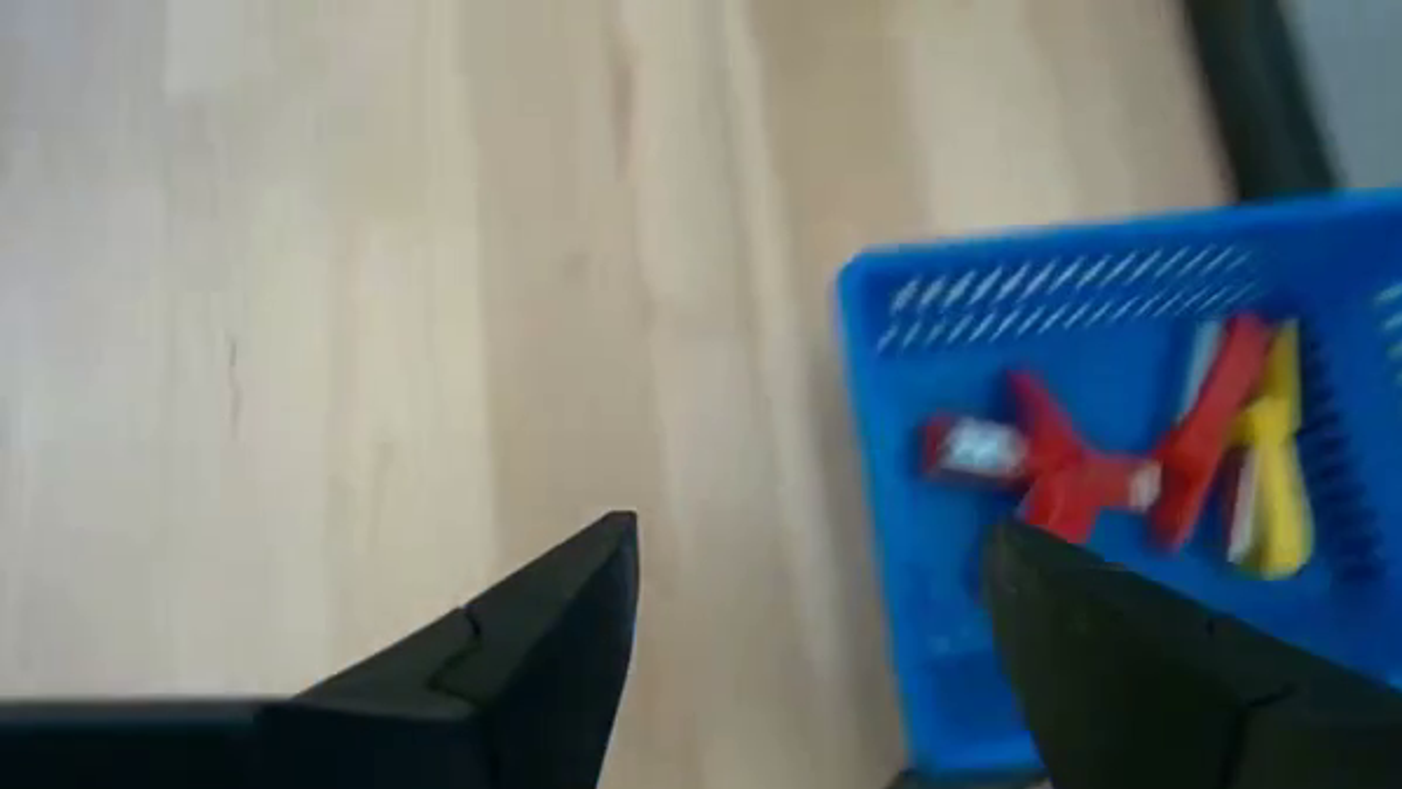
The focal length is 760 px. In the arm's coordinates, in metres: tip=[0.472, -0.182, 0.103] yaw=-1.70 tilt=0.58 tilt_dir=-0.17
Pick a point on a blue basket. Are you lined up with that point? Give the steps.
Blue basket: at (1171, 443)
Spot straight below the gripper: (774, 574)
Gap right in the image ≈ 0.114 m
Gap up in the image ≈ 0.037 m
Image right, in the arm's axes = (cos(yaw), sin(yaw)) = (cos(-1.70), sin(-1.70)) = (-0.129, -0.992)
Image up, in the arm's axes = (-sin(yaw), cos(yaw)) = (0.992, -0.129)
Move = gap right × image right + gap up × image up = 0.114 × (-0.129, -0.992) + 0.037 × (0.992, -0.129) = (0.022, -0.118) m
Target = tip + move = (0.472, -0.182) + (0.022, -0.118) = (0.494, -0.300) m
Distance to move = √(0.022² + (-0.118)²) = 0.120 m
Lined up (within 0.02 m)? 0.120 ≥ 0.02, so no
